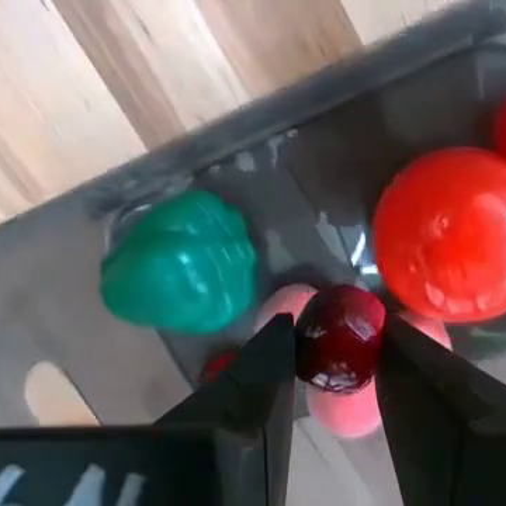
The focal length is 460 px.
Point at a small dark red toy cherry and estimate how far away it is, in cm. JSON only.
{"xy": [345, 314], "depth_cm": 8.8}
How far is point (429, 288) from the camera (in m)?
0.14
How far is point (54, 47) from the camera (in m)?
0.16
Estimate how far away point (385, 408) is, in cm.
9.0
